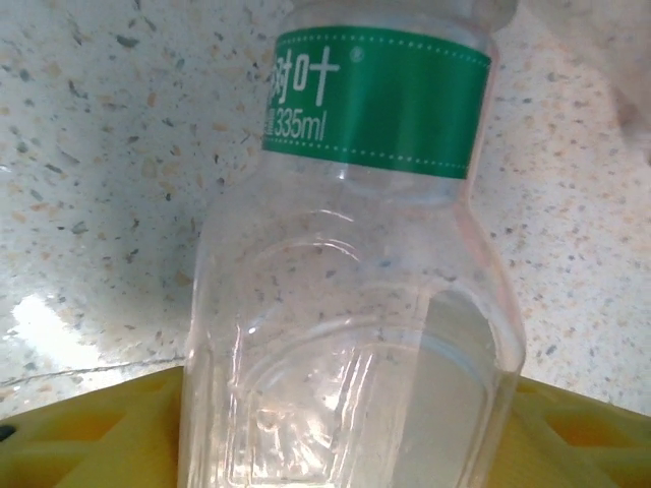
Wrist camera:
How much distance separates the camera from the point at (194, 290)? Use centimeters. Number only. 10.9
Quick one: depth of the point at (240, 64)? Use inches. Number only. 3.8
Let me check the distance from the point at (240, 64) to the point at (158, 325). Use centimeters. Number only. 7.3
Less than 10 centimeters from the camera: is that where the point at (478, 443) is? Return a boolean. True
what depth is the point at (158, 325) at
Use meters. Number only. 0.109
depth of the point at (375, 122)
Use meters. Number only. 0.083
